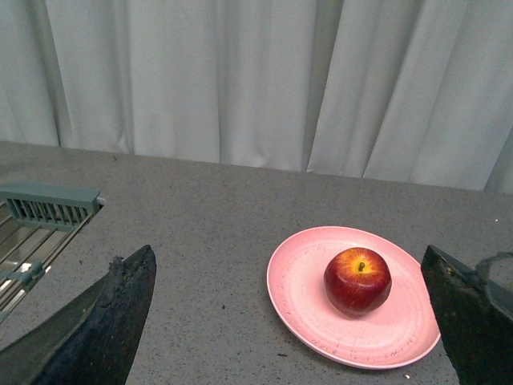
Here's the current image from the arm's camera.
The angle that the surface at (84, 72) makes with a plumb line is 4°.
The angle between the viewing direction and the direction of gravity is 57°.
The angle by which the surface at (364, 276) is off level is 12°.
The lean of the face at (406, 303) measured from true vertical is 83°.
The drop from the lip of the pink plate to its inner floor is 22 mm.
